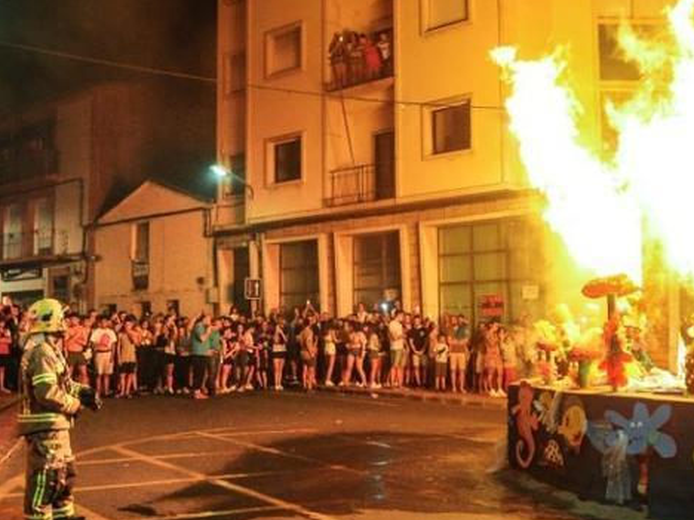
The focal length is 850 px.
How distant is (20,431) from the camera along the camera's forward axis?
24.0 feet

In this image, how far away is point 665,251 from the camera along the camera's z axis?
10.5 metres

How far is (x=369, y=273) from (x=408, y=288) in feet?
6.50

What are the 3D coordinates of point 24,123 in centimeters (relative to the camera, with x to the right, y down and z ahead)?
(-1543, -656, 4166)

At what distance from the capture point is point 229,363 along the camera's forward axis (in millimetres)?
21180

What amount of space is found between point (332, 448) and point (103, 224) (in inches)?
1041

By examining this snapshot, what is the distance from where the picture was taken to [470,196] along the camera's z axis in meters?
23.2

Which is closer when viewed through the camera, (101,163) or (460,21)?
(460,21)

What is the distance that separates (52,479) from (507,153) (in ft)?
56.7

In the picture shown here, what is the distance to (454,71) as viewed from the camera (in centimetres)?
2372

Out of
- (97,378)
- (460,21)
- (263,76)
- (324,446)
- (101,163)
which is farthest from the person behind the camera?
(101,163)

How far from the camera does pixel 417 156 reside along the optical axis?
24593mm

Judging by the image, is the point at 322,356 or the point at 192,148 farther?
the point at 192,148

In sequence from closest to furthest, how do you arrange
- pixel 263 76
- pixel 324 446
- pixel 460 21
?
1. pixel 324 446
2. pixel 460 21
3. pixel 263 76

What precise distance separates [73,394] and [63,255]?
107ft

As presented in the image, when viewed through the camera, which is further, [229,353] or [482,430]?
[229,353]

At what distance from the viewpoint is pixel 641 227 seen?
11314 millimetres

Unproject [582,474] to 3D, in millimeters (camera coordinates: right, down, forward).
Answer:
(2325, 2124, 8373)

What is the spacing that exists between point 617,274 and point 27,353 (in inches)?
253

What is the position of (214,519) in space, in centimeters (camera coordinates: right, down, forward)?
(-119, 233, 778)

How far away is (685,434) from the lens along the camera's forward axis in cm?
757

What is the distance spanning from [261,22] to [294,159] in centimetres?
497

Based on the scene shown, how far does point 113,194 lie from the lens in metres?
37.6
